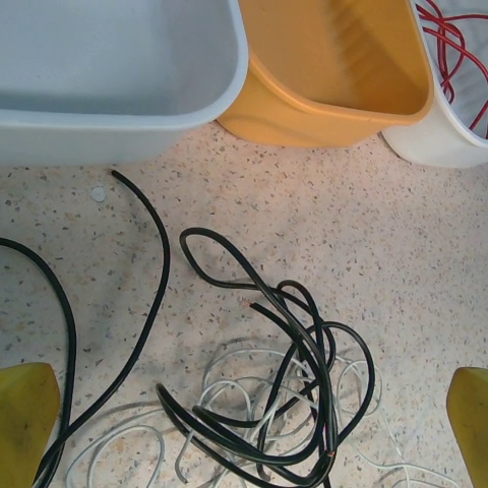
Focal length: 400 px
> Facing the lens head-on, would the orange bin located at 340,71 be off to your right or left?
left
> If the camera panned right, would the orange bin located at 340,71's distance from the centre of the view grow?
no
> Splitting the image down the middle and listing items per half, on which half's list, left or right, does the white plastic tub located at 37,81 not appear?
right
